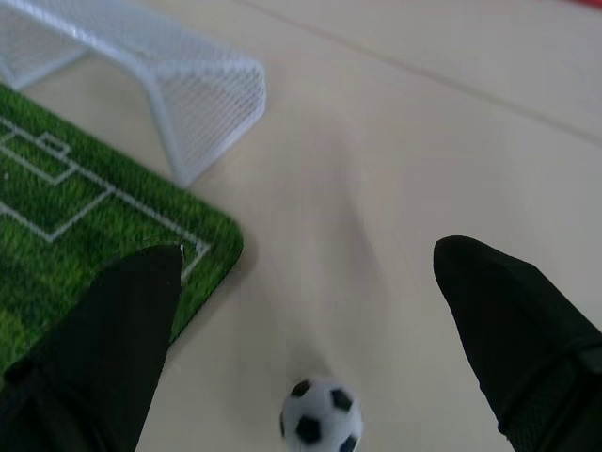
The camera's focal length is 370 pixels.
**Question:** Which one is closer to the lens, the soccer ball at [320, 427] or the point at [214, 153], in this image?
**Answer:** the soccer ball at [320, 427]

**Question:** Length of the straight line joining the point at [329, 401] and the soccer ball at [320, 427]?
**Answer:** 0.7 cm

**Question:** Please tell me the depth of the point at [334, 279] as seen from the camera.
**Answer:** 15.1 cm

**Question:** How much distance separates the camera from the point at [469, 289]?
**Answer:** 8.3 cm

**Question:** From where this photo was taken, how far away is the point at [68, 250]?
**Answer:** 14.0 cm

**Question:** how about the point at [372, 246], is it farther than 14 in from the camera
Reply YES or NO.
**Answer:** NO

